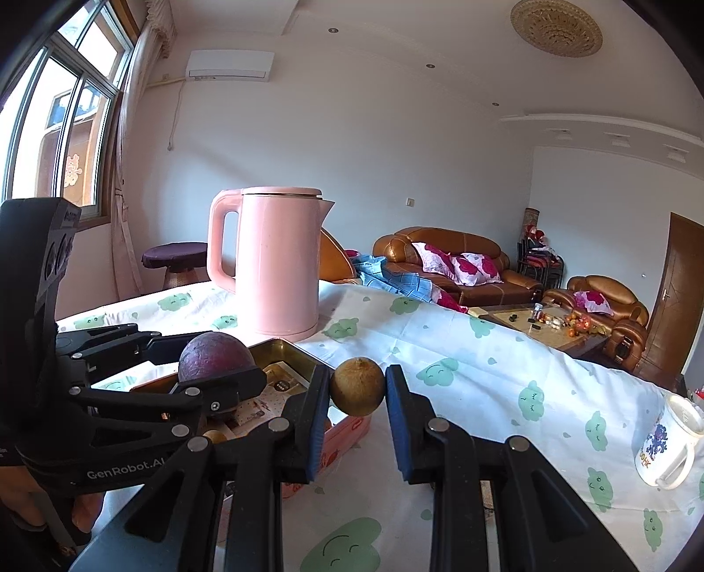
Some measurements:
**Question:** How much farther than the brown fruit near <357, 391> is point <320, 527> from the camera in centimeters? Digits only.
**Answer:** 4

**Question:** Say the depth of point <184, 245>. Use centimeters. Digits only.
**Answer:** 188

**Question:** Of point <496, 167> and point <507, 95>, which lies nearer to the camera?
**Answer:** point <507, 95>

